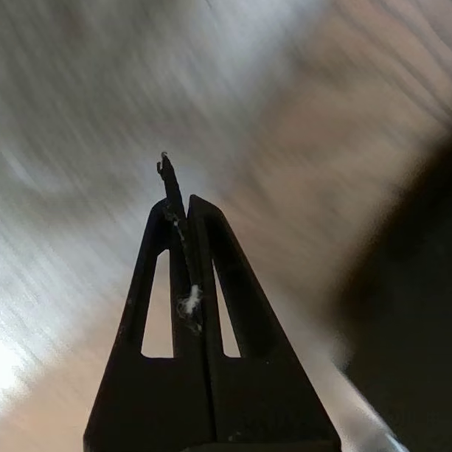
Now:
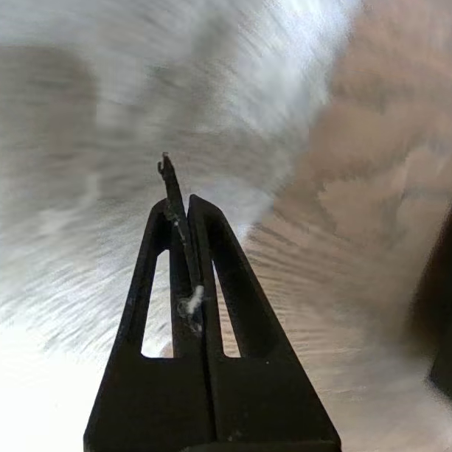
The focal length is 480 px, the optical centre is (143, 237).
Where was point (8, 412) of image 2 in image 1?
out of view
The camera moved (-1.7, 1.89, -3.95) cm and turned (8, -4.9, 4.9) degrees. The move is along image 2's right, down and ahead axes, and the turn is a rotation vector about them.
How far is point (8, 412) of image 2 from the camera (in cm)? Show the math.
In image 1: out of view, so can't triangulate
Depth by eye ≈ 23.1 cm
